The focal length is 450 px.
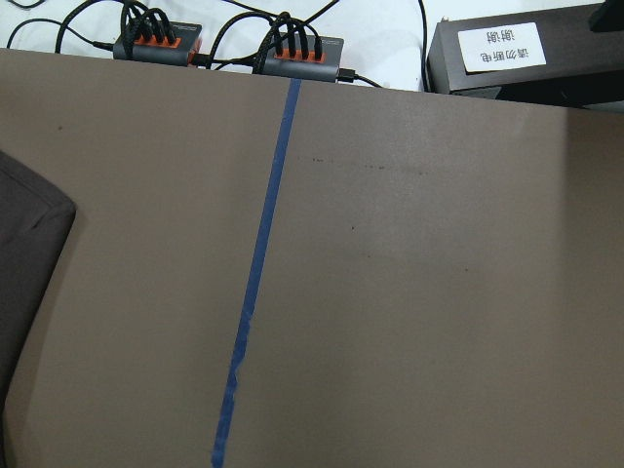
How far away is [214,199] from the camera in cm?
40.4

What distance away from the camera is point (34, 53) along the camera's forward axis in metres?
0.454

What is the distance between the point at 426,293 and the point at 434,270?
0.068 feet

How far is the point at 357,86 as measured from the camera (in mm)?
421

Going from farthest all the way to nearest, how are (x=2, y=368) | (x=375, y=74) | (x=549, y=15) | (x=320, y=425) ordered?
(x=375, y=74)
(x=549, y=15)
(x=2, y=368)
(x=320, y=425)

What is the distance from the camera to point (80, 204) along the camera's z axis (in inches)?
16.25

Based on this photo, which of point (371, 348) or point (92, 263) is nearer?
point (371, 348)

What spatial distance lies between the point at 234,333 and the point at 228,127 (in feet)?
0.618

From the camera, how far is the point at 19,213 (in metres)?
0.413

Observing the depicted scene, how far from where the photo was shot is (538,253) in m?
0.373

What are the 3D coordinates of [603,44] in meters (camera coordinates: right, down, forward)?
(0.289, -0.187, 0.447)

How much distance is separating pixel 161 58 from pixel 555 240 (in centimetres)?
45.7

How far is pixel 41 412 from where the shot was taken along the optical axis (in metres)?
0.370

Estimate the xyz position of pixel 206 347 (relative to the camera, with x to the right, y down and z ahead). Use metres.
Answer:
(-0.089, 0.095, 0.373)

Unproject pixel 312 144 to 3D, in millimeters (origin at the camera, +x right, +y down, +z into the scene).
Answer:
(-1, -80, 410)

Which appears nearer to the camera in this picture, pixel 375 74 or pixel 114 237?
pixel 114 237

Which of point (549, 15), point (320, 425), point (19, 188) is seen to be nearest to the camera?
point (320, 425)

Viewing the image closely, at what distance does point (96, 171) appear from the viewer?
419 mm

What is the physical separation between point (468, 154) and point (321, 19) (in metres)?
0.282

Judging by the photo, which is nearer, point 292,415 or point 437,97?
point 292,415

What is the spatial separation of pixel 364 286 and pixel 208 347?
0.456 ft

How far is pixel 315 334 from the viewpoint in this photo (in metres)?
0.369

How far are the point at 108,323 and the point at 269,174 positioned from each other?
18.9 cm
